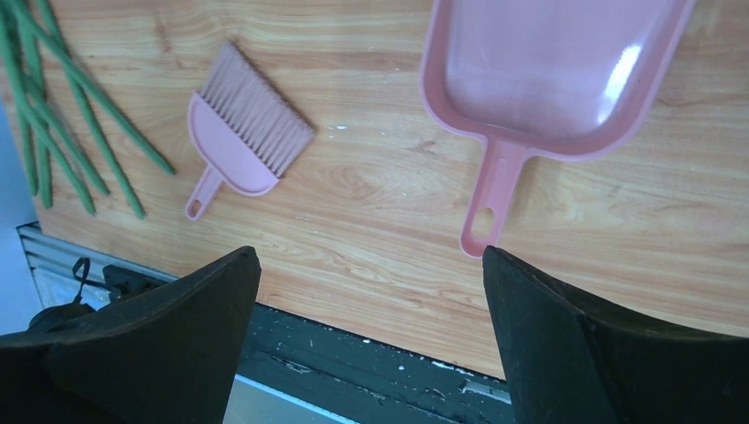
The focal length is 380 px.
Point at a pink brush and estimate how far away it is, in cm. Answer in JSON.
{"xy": [251, 134], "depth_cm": 36.1}
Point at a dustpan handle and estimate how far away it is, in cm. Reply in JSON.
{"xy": [505, 155], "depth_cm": 25.6}
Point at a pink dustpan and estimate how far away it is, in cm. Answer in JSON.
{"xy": [544, 68], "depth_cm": 25.3}
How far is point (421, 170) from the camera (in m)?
0.311
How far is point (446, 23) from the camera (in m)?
0.267
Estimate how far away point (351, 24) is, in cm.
29.5
